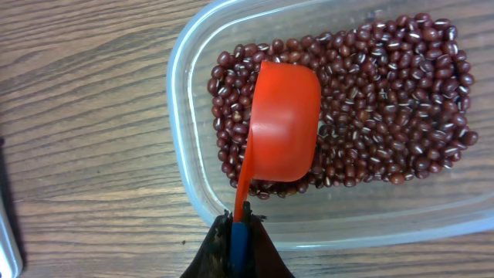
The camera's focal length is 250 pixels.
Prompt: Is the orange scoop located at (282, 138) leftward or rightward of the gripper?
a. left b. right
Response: b.

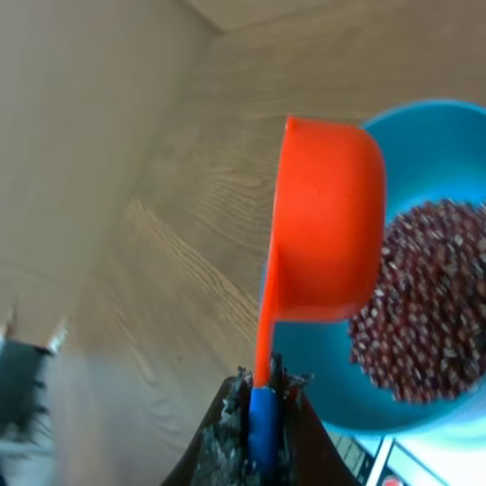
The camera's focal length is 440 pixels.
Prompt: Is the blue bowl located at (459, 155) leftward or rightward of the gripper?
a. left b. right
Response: b.

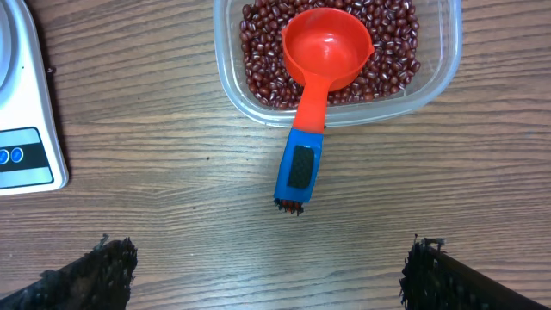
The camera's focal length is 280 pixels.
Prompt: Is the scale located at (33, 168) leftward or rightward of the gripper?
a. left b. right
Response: a.

